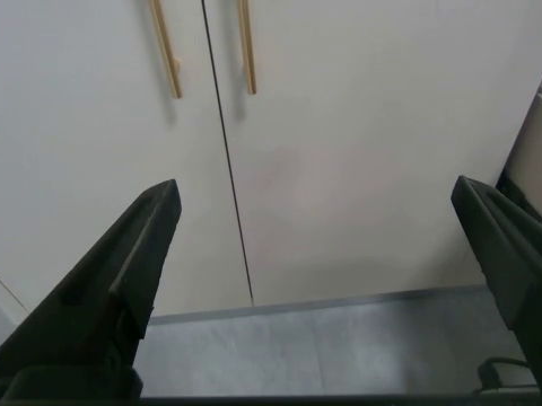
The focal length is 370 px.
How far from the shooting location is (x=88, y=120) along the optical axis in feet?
1.38

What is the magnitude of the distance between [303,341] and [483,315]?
0.41m

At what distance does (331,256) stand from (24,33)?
1.632 ft

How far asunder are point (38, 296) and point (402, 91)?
630 millimetres

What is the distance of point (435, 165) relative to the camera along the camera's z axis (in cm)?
51.5

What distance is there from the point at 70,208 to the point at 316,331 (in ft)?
1.79

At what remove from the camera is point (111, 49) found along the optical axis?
1.219 ft

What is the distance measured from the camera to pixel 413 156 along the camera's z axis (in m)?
0.50

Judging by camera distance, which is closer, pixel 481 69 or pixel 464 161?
pixel 481 69

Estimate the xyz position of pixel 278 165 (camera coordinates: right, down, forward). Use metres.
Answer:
(0.011, -0.050, 0.489)

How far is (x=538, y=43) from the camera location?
41.0 centimetres

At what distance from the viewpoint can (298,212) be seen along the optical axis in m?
0.55

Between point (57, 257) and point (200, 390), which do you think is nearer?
point (57, 257)

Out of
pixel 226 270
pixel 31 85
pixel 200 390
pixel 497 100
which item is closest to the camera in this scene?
pixel 31 85

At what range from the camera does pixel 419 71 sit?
1.373 ft

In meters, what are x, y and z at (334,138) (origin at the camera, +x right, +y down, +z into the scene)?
(0.082, -0.083, 0.469)

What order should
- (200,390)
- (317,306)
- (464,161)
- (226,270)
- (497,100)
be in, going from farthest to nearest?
(317,306), (200,390), (226,270), (464,161), (497,100)

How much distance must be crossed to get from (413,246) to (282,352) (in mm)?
355

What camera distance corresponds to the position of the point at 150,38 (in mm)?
369

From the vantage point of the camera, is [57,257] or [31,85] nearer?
[31,85]

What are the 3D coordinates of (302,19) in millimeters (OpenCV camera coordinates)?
(32, -185, 371)

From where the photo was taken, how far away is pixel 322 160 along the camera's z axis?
1.607ft

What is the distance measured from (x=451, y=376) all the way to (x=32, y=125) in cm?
80.8
